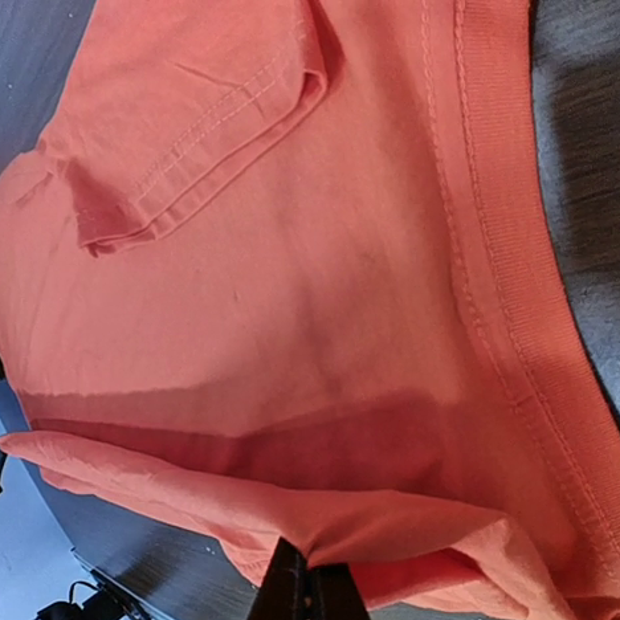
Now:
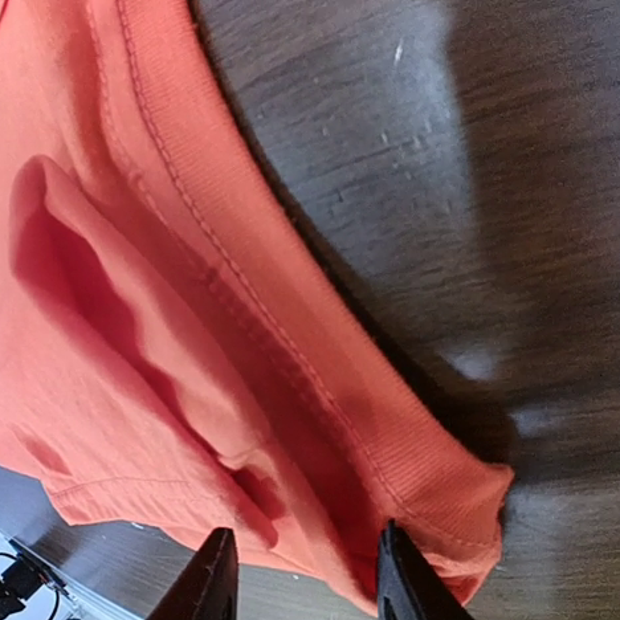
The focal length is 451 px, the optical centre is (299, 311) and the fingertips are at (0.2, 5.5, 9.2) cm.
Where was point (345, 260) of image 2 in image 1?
[615, 397]
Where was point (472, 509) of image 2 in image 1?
out of view
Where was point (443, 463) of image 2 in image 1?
out of view
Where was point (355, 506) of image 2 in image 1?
[579, 562]
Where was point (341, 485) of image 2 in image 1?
[571, 548]
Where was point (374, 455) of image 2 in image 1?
[612, 527]
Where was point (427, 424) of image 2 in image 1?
out of view
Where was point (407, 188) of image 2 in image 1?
out of view
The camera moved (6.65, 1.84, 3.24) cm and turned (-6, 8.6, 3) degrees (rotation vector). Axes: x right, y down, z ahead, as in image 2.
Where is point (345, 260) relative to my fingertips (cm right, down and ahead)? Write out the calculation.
Match in image 1: (615, 397)
Lens distortion: too large to triangulate
Depth by eye ≈ 8.6 cm
Right of the camera = (x - centre x) · depth / focal length = (345 - 299) · 8.6 / 451 = 0.9 cm
Down from the camera = (y - centre y) · depth / focal length = (260 - 311) · 8.6 / 451 = -1.0 cm
Offset = (right, down, depth) - fingertips = (0.9, -1.0, 8.6) - (0.2, 5.5, 9.2) = (0.7, -6.5, -0.6) cm
Between the fingers? no
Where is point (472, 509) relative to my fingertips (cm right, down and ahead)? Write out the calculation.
Match in image 1: out of view, so can't triangulate
Depth by eye ≈ 8.6 cm
Right of the camera ≈ 3.7 cm
Down from the camera ≈ 4.3 cm
Offset = (right, down, depth) - fingertips = (3.7, 4.3, 8.6) - (0.2, 5.5, 9.2) = (3.5, -1.2, -0.6) cm
Between the fingers? maybe
